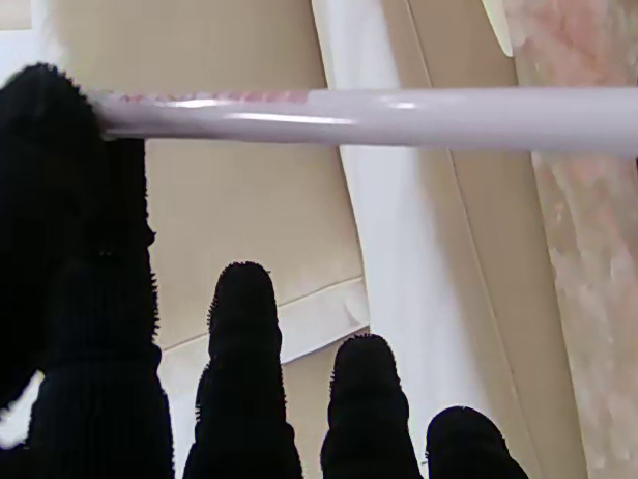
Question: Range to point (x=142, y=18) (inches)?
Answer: 16.3

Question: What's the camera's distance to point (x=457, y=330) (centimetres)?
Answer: 41.1

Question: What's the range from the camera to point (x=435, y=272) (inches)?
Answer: 16.3

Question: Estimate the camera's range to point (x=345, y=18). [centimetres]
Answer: 44.2

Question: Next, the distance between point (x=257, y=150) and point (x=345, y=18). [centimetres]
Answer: 12.9

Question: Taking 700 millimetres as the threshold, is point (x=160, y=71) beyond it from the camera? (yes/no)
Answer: No

